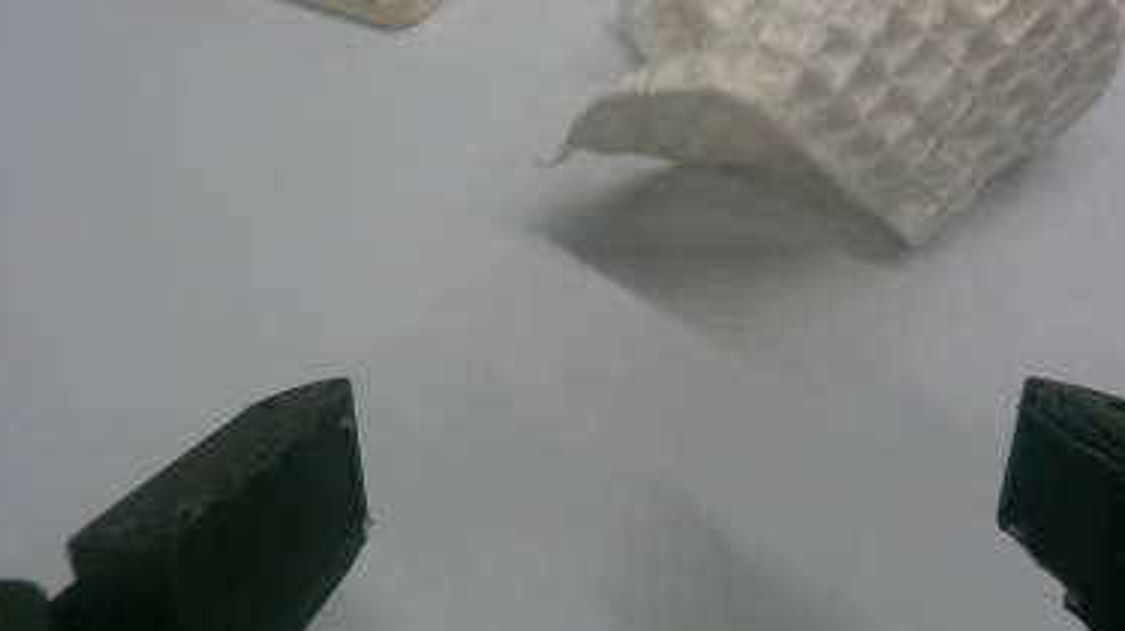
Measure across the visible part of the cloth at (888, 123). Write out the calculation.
Real span ≈ 13.8 cm
Opposite edges: (576, 123), (1075, 123)
Span in the image = 1075 - 576 = 499 px
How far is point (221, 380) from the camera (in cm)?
16.4
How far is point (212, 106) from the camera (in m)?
0.217
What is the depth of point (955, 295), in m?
0.177
